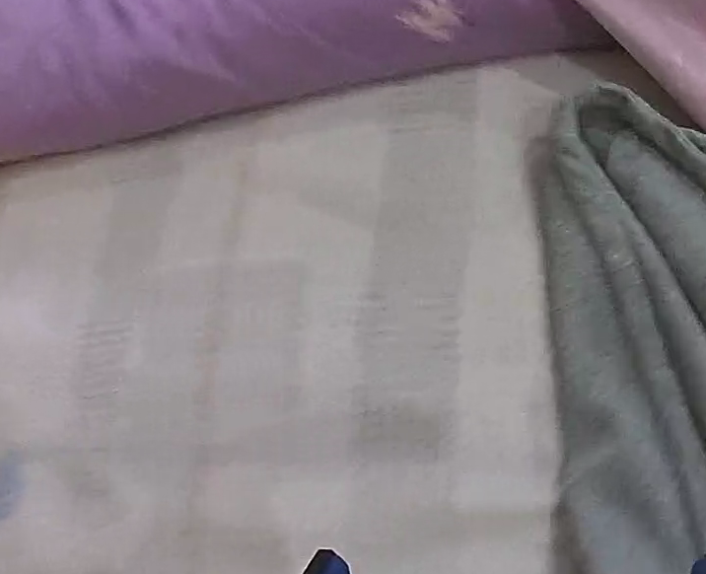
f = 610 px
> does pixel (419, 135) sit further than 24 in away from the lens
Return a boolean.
false
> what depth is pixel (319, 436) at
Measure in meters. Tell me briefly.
The depth of pixel (319, 436) is 0.320 m.
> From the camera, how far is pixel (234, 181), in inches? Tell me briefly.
Pixel (234, 181) lies at roughly 16.0 in from the camera.
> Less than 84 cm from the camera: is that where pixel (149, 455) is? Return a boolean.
true
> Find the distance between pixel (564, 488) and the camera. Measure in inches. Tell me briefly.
Pixel (564, 488) is at a depth of 10.5 in.
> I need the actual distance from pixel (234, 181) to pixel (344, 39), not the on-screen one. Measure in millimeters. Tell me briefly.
The straight-line distance between pixel (234, 181) and pixel (344, 39) is 117 mm.
